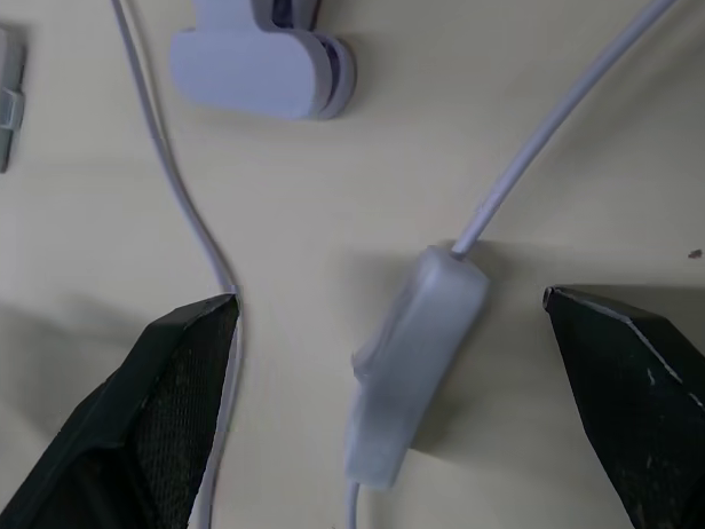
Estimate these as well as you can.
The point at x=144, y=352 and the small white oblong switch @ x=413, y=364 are 5.9 cm apart.
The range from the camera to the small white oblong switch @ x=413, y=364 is 10.5 cm.
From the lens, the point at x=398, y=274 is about 12.6 cm away.
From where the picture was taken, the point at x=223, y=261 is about 17.1 cm away.
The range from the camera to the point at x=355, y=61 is 13.5 cm.
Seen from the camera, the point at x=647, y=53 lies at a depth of 9.2 cm.
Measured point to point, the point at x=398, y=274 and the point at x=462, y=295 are 3.0 cm apart.
